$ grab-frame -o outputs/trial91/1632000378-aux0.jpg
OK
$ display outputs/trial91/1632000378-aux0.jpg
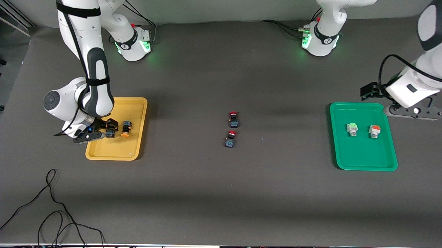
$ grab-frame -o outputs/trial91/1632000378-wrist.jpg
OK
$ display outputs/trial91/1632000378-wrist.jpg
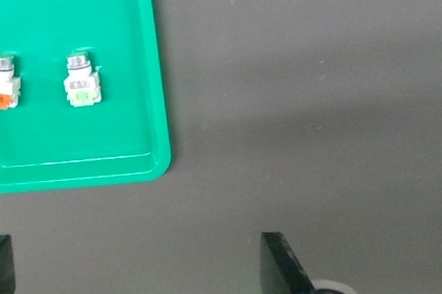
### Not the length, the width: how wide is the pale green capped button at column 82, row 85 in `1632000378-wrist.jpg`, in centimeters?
4.3 centimetres

